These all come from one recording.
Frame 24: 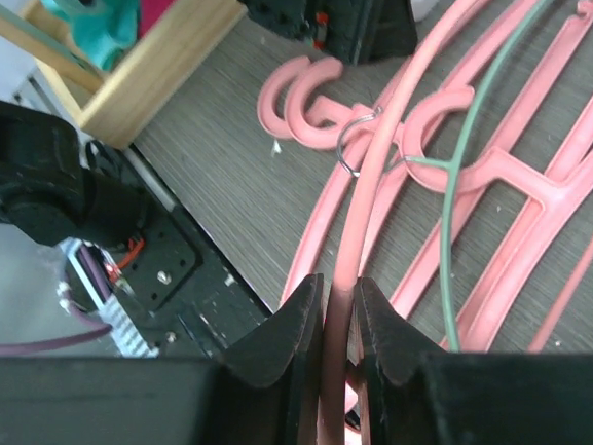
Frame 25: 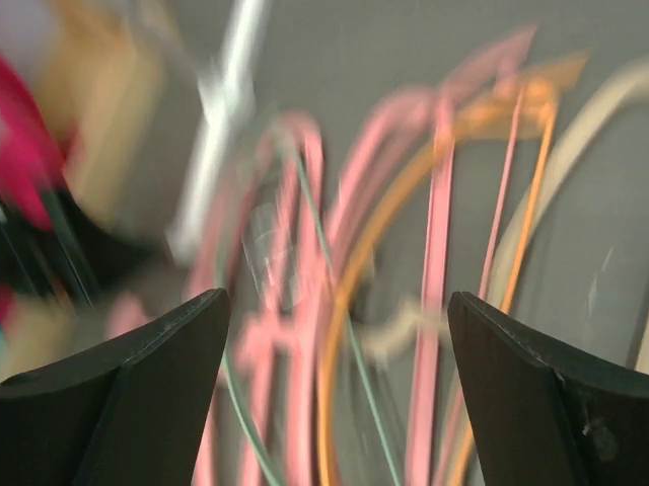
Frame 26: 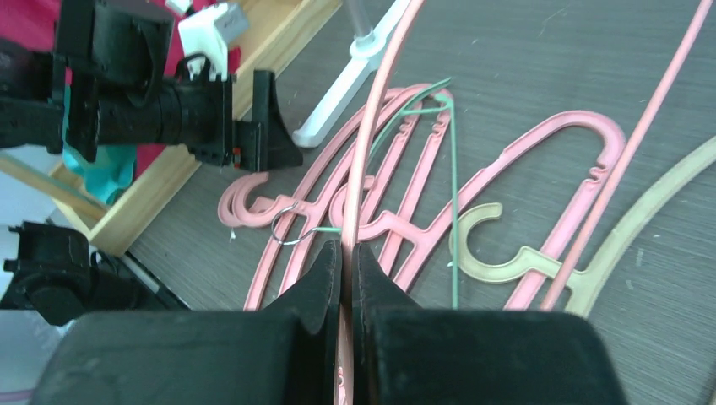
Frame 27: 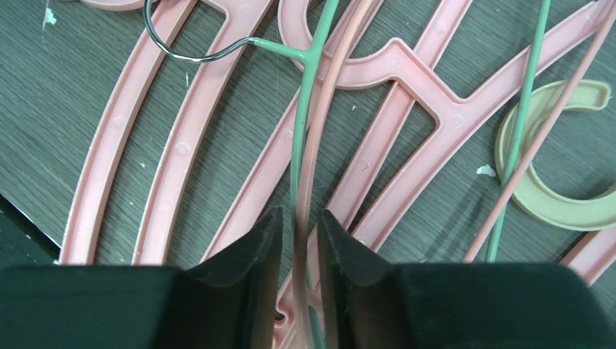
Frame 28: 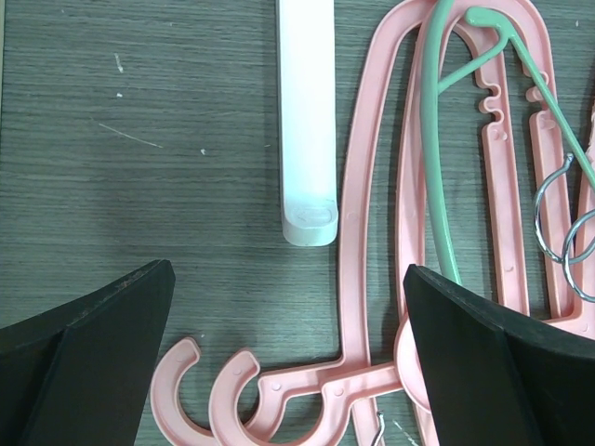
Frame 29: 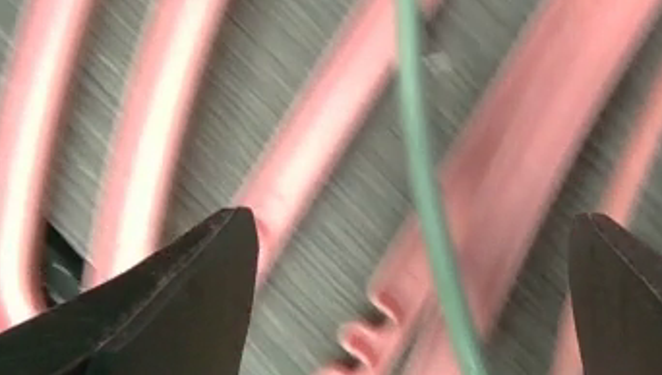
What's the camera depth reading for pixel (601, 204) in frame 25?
28.7 centimetres.
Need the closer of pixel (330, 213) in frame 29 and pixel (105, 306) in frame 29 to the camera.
Pixel (105, 306) in frame 29.
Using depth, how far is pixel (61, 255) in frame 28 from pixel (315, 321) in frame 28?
15.1 centimetres.
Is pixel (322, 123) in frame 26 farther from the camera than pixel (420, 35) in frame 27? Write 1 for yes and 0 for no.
1
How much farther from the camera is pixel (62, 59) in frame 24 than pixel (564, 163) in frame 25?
18.9 centimetres.
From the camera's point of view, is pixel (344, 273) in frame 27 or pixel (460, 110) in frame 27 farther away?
Pixel (460, 110) in frame 27.
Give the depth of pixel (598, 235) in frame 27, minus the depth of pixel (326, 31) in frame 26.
-46.1 centimetres.
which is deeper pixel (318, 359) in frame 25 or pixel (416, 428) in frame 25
Pixel (318, 359) in frame 25.
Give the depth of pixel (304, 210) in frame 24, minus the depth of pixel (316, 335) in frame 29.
12.6 centimetres.
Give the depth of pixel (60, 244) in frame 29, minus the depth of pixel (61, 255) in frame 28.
3.7 centimetres.
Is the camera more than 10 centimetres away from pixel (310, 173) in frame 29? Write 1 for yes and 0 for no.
1
